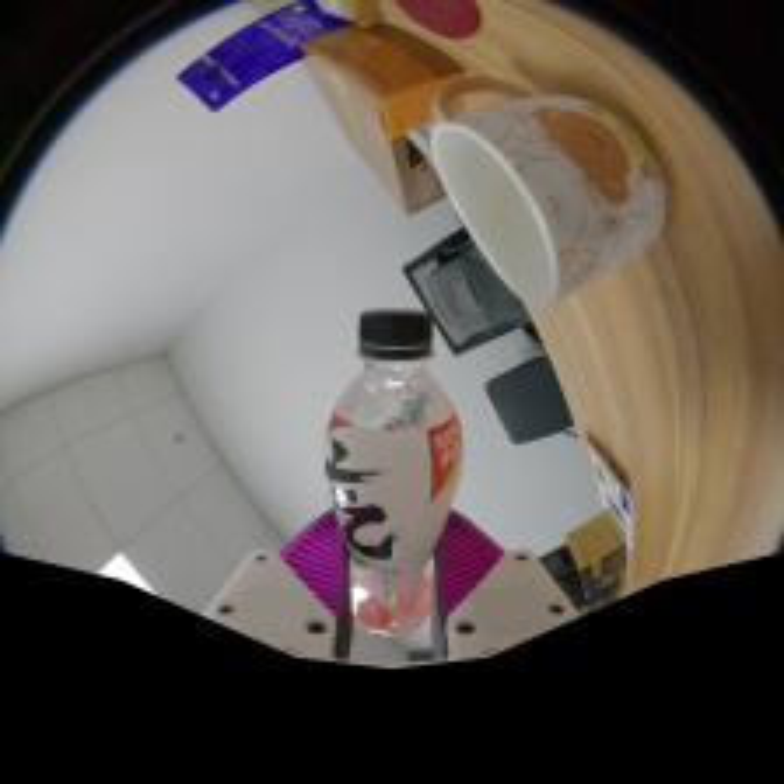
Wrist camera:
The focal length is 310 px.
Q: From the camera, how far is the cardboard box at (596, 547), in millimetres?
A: 379 millimeters
